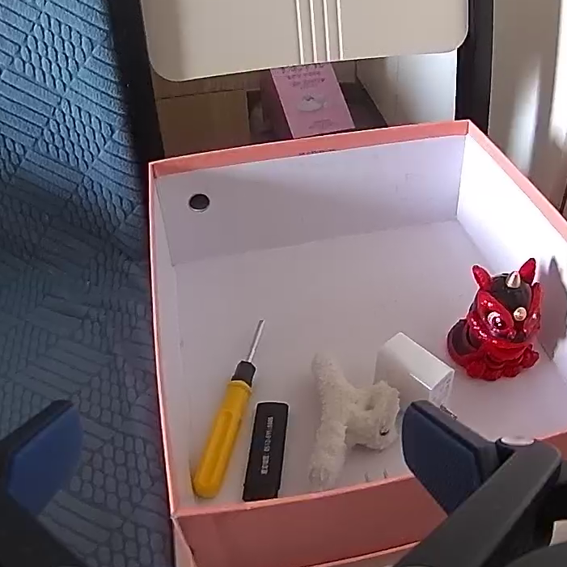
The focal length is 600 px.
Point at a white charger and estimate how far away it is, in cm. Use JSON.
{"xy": [414, 374], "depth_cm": 39.1}
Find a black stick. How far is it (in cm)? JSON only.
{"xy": [268, 450], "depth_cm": 40.4}
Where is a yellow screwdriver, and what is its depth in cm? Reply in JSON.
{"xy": [222, 433], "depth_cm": 41.1}
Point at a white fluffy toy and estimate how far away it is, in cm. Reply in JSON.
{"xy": [351, 413], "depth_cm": 38.8}
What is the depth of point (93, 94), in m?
0.497
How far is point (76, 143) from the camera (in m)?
0.528
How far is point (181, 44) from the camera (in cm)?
48.3
